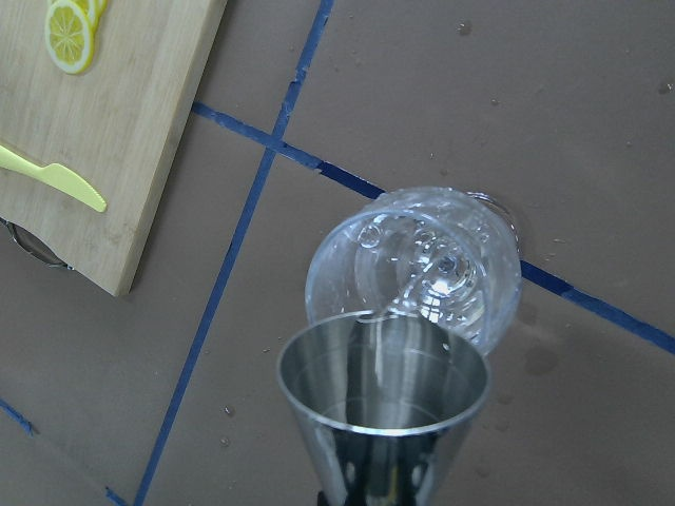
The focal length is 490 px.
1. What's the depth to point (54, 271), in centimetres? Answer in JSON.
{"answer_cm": 49.8}
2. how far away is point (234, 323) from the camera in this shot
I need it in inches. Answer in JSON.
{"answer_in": 16.7}
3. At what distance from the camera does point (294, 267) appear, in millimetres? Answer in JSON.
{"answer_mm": 397}
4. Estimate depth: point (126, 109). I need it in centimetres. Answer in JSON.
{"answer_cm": 42.0}
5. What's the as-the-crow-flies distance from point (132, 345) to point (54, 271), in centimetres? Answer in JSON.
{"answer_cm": 11.8}
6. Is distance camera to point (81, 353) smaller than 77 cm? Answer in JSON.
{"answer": true}
